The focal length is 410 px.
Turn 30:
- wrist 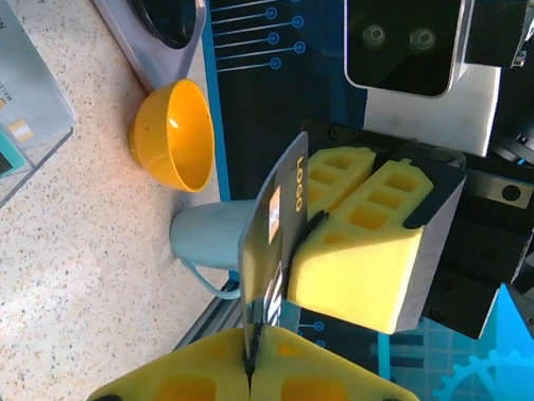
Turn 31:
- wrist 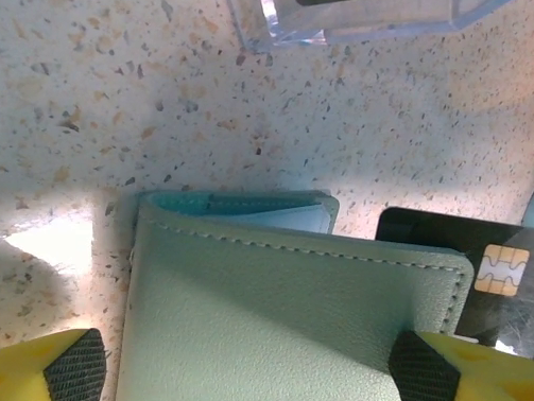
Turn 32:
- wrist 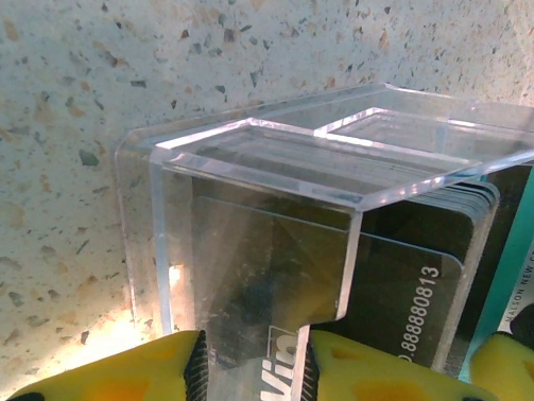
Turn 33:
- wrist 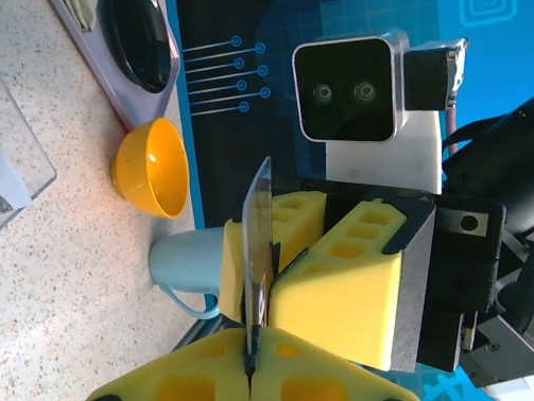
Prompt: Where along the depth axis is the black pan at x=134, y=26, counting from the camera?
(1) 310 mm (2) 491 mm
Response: (2) 491 mm

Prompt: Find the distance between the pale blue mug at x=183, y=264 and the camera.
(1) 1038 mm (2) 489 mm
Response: (2) 489 mm

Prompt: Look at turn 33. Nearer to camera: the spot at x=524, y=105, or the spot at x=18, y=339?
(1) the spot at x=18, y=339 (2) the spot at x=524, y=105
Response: (2) the spot at x=524, y=105

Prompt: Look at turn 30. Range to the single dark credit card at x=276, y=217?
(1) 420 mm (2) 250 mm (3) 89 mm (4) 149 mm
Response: (3) 89 mm

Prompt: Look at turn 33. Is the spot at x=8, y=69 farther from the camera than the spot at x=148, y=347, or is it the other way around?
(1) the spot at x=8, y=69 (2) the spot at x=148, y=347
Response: (2) the spot at x=148, y=347

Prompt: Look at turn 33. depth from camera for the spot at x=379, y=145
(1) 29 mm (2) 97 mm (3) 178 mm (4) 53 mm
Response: (3) 178 mm

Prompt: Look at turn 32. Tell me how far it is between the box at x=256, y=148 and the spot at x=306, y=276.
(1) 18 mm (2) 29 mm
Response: (2) 29 mm

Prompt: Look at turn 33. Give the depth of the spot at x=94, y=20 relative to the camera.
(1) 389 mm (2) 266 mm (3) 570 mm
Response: (1) 389 mm

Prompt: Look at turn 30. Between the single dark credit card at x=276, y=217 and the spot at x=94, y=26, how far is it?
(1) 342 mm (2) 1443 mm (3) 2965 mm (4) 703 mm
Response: (1) 342 mm

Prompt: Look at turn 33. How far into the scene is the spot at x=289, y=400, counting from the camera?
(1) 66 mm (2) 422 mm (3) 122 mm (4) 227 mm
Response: (1) 66 mm

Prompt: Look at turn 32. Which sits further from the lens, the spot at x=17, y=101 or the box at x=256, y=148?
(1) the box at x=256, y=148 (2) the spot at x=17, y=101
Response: (1) the box at x=256, y=148

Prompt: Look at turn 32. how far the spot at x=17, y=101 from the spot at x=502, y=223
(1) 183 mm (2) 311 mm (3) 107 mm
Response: (3) 107 mm

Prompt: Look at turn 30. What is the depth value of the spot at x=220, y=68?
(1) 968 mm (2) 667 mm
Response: (2) 667 mm

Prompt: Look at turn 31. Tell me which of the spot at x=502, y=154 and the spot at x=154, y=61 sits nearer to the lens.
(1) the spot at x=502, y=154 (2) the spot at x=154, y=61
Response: (2) the spot at x=154, y=61

